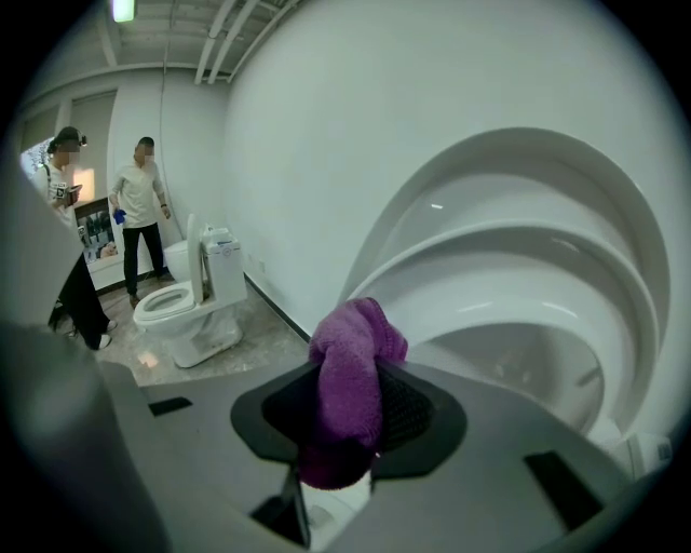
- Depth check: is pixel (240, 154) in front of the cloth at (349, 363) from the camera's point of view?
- no
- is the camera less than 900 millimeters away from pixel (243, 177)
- no
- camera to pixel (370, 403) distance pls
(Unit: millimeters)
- 80 millimeters
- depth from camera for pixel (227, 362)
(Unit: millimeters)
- 818 millimeters
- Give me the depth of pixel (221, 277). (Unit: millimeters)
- 716 millimeters
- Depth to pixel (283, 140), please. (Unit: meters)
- 0.732 meters
